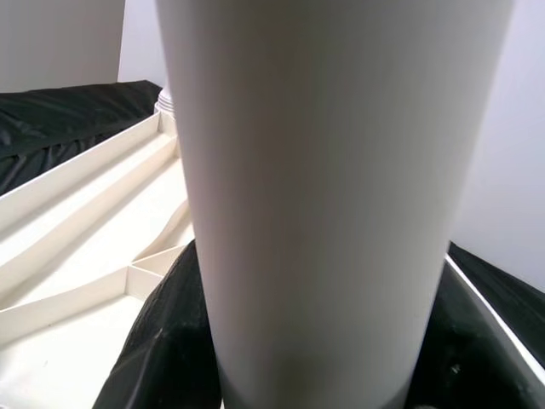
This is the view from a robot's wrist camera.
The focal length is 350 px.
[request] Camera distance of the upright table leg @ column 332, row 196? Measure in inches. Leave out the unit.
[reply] 1.9
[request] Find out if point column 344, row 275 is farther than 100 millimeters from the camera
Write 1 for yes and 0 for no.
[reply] 0
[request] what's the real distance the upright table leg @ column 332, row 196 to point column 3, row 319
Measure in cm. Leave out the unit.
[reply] 25.0
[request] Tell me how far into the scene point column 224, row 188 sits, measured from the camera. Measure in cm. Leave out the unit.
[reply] 5.2
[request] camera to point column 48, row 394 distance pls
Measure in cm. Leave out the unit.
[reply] 19.2
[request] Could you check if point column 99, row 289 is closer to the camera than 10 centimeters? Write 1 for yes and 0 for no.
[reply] 0
